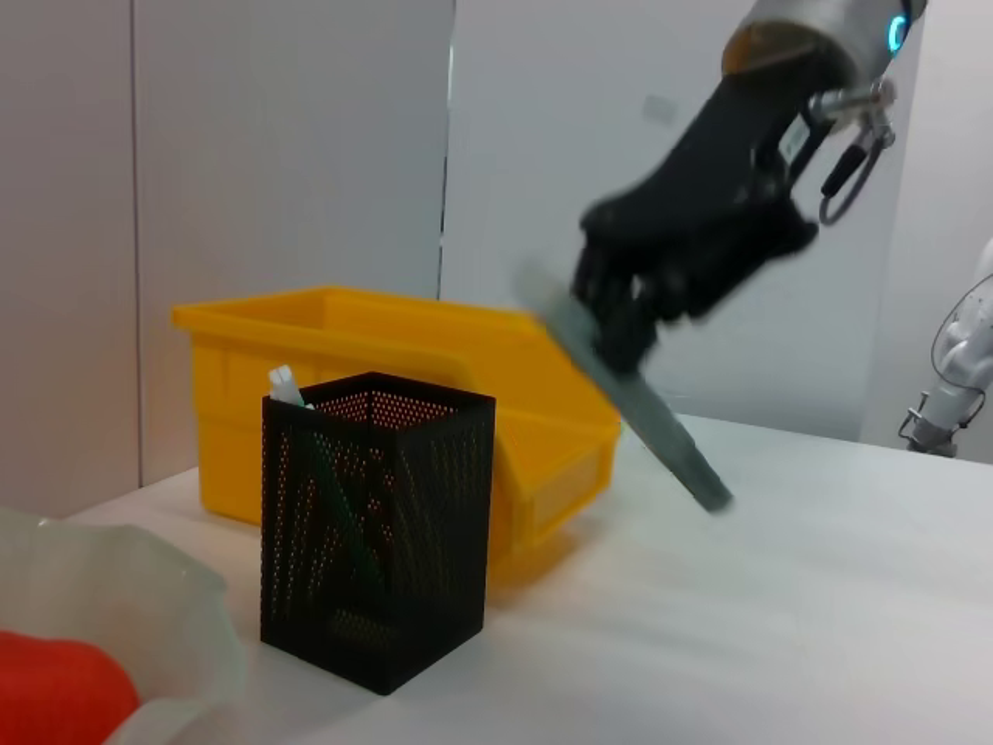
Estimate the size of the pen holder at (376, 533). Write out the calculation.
Physical size ~ 13.9 cm
Edge pixels: (366, 687), (380, 373)
Apparent size = sqrt((380 - 366)**2 + (687 - 373)**2) = 314 px
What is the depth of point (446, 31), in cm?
85.2
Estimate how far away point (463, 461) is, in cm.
39.1
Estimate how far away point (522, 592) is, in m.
0.47
